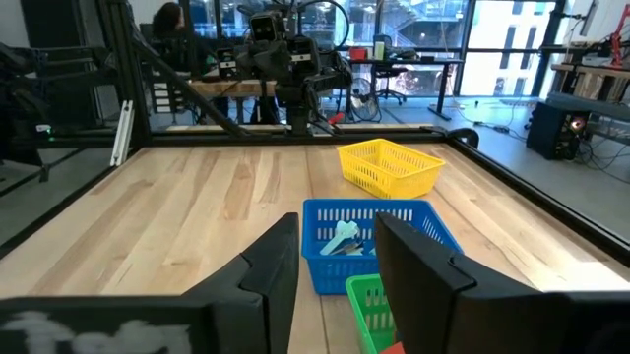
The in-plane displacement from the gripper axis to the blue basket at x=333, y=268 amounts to 7mm to the right and 134mm down.
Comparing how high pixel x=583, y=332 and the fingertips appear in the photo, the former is lower.
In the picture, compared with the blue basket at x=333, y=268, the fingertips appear higher.
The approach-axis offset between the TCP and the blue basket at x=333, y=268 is 159mm.
